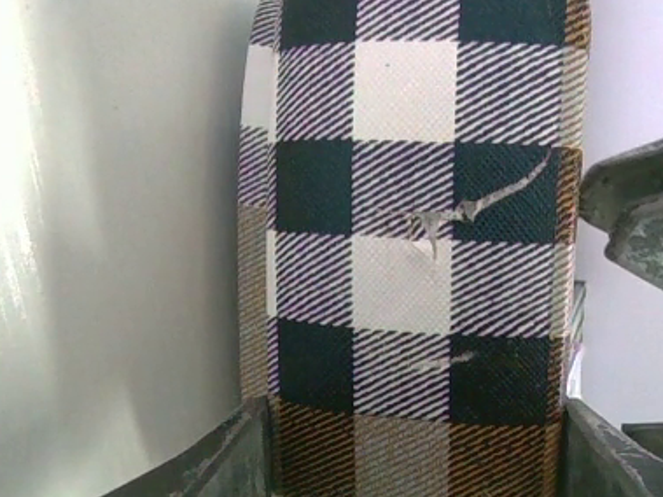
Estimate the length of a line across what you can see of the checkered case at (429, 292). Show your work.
Actual size ≈ 6.8 cm
Edges: (238, 279), (570, 302)
Size in the image = √((570 − 238)² + (302 − 279)²) = 333 px
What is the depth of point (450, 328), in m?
0.125
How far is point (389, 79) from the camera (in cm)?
11.9
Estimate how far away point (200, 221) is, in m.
0.148
